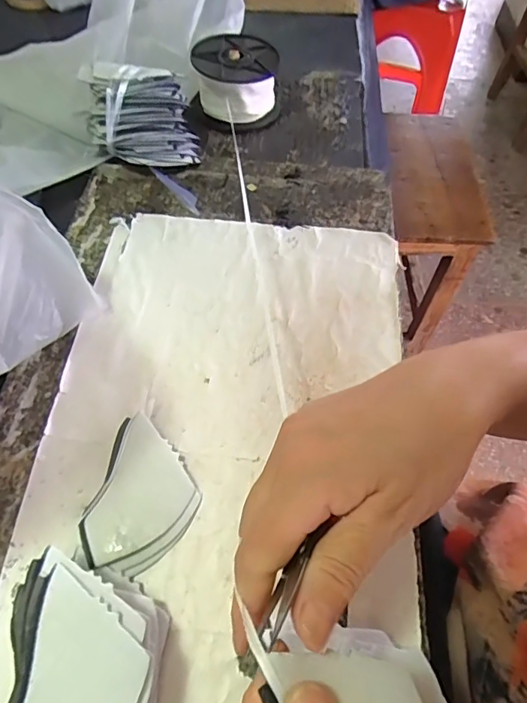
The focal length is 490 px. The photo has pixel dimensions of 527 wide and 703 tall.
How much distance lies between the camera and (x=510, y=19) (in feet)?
6.57

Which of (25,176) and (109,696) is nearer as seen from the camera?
(109,696)

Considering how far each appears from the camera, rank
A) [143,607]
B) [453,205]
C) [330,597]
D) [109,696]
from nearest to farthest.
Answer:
[330,597]
[109,696]
[143,607]
[453,205]

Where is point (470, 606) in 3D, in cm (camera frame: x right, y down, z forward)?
(16.0, 19.8, 37.9)

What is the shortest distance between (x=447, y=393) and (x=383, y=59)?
187.7 cm

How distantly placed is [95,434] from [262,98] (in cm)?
39.7

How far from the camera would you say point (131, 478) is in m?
0.31

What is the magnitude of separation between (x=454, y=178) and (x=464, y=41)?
1.80 meters

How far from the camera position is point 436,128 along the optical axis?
95.1cm

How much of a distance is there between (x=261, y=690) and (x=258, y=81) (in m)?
0.52

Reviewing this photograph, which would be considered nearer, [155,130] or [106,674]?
[106,674]

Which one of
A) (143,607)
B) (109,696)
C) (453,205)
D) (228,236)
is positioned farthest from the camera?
(453,205)

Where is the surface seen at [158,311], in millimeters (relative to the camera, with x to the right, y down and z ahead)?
(-86, -33, 400)

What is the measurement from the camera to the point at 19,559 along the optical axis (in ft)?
0.97

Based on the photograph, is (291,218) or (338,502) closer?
(338,502)

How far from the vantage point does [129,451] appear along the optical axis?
0.32 metres

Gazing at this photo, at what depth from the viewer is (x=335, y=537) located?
7.55 inches

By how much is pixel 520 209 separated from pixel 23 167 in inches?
63.00

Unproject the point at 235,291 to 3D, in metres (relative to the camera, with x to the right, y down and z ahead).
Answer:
(-0.024, -0.050, 0.408)

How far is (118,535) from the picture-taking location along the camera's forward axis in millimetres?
294

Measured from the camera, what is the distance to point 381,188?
48.6cm

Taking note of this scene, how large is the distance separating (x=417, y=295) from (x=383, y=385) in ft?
3.11

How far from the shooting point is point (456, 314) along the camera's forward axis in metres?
1.37
